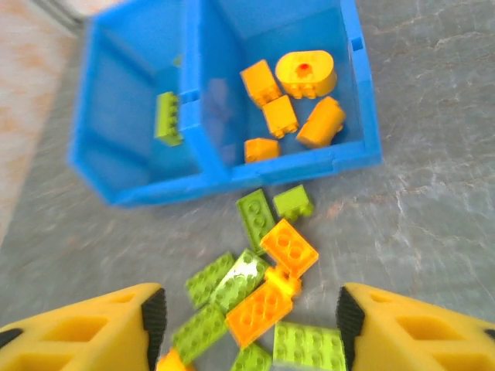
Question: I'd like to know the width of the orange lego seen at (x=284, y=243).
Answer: 1.3 inches

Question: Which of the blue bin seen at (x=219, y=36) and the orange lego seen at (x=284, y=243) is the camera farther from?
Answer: the blue bin

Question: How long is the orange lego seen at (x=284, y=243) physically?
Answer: 1.9 inches

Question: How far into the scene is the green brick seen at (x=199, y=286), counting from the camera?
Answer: 13.1 inches

